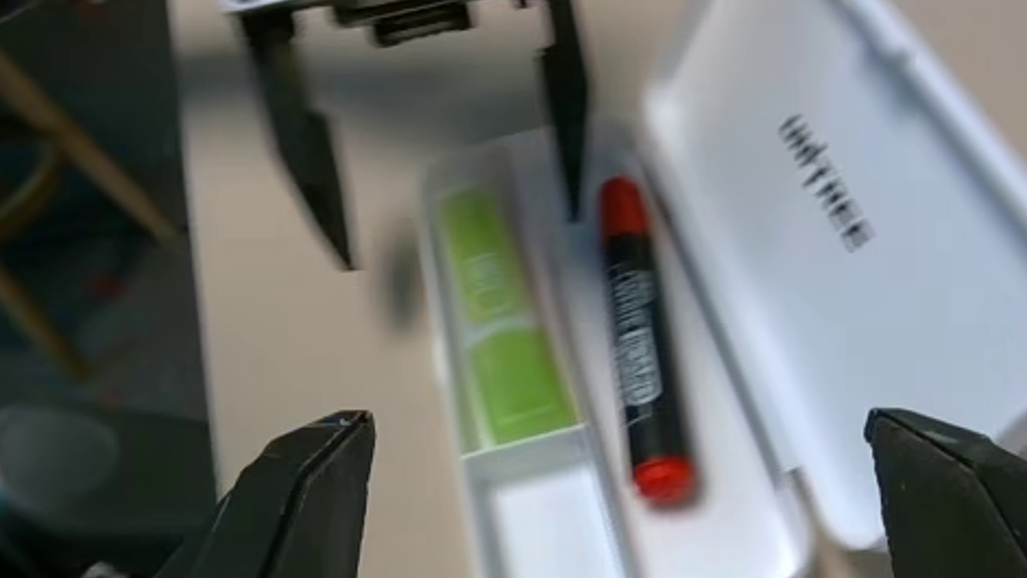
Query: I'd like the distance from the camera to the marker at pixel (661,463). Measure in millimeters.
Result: 221 millimeters, roughly.
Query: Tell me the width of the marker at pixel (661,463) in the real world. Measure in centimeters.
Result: It's about 1.6 centimeters across.
